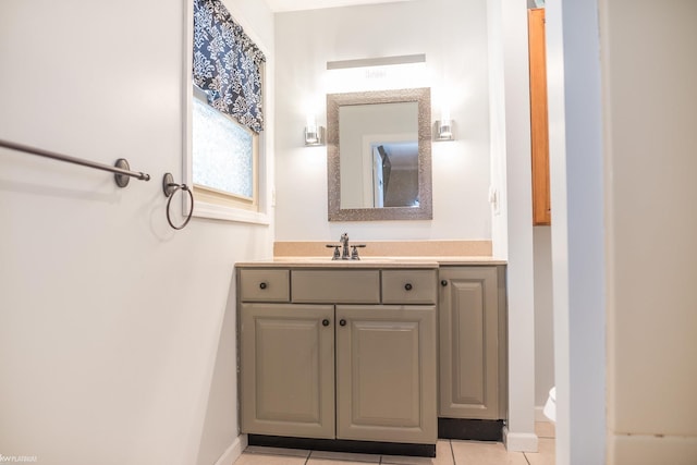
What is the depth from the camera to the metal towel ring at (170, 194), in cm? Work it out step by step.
Edges: (170, 173), (177, 230)
Actual size across the line of sight ≈ 20.2 cm
Apparent size = √((177 - 170)² + (230 - 173)²) = 57 px
Focal length ≈ 370 px
Depth = focal length · actual size / apparent size = 370 · 20.2 / 57 = 131.1 cm
